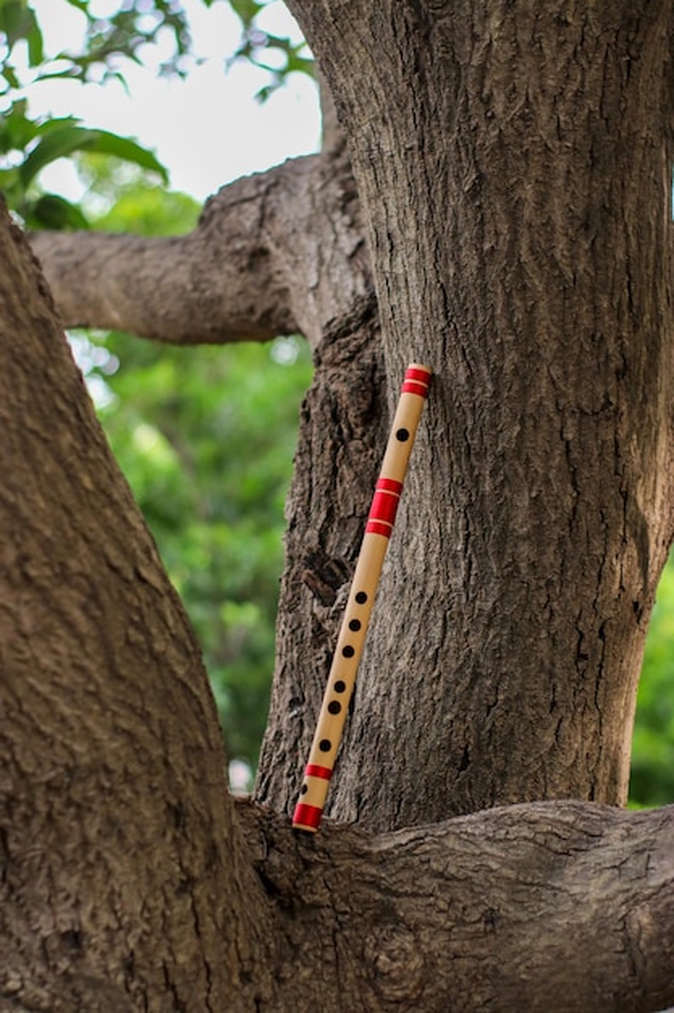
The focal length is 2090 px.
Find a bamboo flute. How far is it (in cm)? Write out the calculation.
Location: (361, 602)
Endpoints: (303, 829), (419, 366)
Span in the image = sqrt((419 - 303)^2 + (829 - 366)^2) = 477 px
Real span ≈ 41.8 cm
Distance = focal length * real span / span in the image = 2090 * 41.8 / 477 = 183.1 cm
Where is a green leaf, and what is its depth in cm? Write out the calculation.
Location: (86, 141)
Endpoints: (33, 149), (155, 156)
Span in the image = sqrt((155 - 33)^2 + (156 - 149)^2) = 122 px
Real span ≈ 13.8 cm
Distance = focal length * real span / span in the image = 2090 * 13.8 / 122 = 236.4 cm
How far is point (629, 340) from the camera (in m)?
1.790
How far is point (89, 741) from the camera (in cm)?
152.2
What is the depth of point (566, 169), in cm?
173.9
